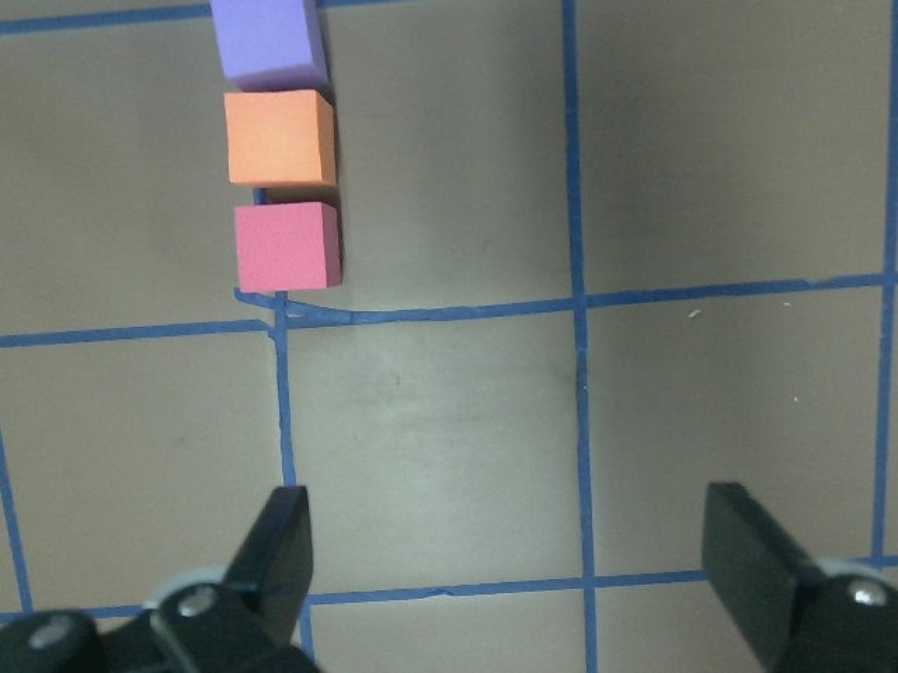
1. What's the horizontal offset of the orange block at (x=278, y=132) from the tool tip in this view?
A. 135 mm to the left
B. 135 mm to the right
A
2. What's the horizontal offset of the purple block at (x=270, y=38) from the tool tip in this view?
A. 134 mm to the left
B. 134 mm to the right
A
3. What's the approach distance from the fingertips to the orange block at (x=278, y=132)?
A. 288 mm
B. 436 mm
A
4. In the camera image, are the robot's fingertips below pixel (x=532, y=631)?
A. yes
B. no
B
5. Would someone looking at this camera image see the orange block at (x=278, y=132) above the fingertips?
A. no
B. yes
B
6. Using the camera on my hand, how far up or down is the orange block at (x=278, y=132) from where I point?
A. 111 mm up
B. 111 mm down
A
